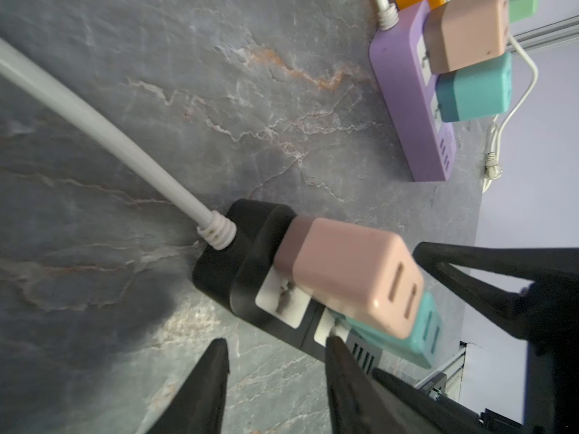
depth at the pink plug at x=353, y=274 = 8.0 centimetres.
farther from camera (point x=375, y=280 vs point x=144, y=405) = Point x=144, y=405.
point x=373, y=59 to point x=447, y=281 depth separation = 5.0 centimetres.
Euclidean distance point x=26, y=182 to the pink plug at x=353, y=274 = 10.6 centimetres.
